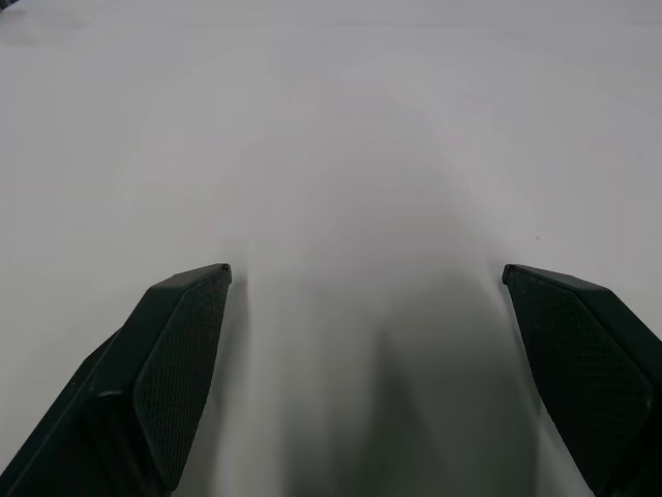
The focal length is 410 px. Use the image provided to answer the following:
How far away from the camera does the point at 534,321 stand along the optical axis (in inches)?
3.34

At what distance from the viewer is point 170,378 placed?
0.065 m

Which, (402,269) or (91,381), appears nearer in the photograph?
(91,381)

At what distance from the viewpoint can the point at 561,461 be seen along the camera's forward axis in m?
0.081

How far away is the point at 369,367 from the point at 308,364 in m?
0.014

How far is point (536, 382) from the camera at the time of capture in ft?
0.276

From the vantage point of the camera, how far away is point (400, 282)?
0.361ft

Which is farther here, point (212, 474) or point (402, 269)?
point (402, 269)

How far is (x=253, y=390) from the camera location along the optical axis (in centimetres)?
9.2

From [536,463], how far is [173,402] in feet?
0.233

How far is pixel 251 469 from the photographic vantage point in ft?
0.271

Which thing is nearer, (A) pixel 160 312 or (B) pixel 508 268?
(A) pixel 160 312

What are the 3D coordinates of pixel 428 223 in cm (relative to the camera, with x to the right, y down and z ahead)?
(3.0, -0.8, 12.5)

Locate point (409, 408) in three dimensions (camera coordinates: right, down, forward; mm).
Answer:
(17, 35, 89)

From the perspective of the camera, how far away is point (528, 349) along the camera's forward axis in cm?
8.7

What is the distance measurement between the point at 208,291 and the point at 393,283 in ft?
0.162

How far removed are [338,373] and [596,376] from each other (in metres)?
0.051

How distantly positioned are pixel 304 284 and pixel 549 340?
0.059 m

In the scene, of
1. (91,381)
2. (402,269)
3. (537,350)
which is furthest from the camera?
(402,269)

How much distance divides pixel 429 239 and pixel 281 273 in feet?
0.145

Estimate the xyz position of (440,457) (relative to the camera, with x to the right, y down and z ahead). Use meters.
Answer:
(0.022, 0.043, 0.083)

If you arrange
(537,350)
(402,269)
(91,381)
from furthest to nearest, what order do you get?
(402,269)
(537,350)
(91,381)

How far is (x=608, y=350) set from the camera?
6.2cm
